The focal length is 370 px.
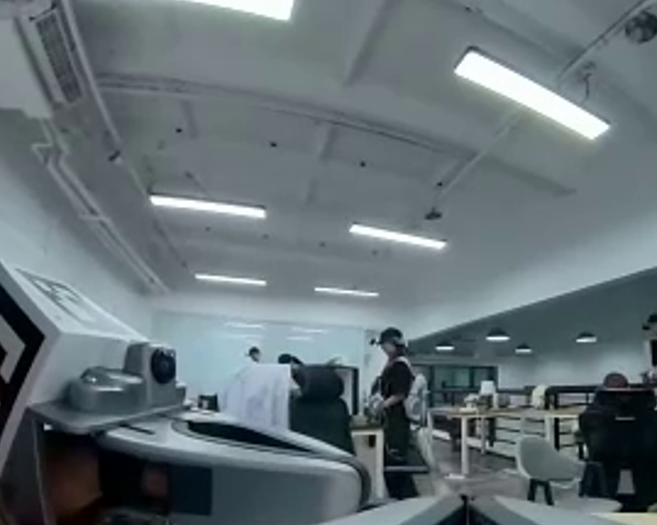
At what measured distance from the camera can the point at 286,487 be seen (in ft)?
0.419

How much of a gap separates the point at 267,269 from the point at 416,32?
470.0 cm

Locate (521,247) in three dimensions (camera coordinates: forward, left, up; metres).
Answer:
(4.681, -2.674, 0.265)

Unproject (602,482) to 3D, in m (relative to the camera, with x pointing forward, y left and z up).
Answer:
(1.334, -1.366, -1.184)

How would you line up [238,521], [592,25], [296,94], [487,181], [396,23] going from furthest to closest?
1. [487,181]
2. [296,94]
3. [396,23]
4. [592,25]
5. [238,521]

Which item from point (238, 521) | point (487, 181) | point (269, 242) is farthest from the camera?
point (269, 242)

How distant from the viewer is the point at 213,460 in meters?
0.128

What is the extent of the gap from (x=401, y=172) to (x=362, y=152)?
22.84 inches

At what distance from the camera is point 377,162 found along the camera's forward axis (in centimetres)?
441.7

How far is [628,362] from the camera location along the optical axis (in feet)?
12.098

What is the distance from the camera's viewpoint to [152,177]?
529.8cm

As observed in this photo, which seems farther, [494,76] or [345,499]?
[494,76]

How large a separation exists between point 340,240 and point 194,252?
103.77 inches

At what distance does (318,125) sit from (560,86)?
2.427 meters

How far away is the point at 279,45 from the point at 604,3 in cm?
235.0

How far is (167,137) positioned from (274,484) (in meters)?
4.975

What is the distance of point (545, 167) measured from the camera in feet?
11.660

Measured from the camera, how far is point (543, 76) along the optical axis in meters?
2.454

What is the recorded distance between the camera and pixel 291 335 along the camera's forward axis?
5979mm

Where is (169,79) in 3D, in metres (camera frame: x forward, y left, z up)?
(3.322, 1.495, 1.619)

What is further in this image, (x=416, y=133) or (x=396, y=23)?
(x=416, y=133)

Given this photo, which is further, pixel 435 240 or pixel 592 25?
pixel 435 240

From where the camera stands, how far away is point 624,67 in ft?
6.349
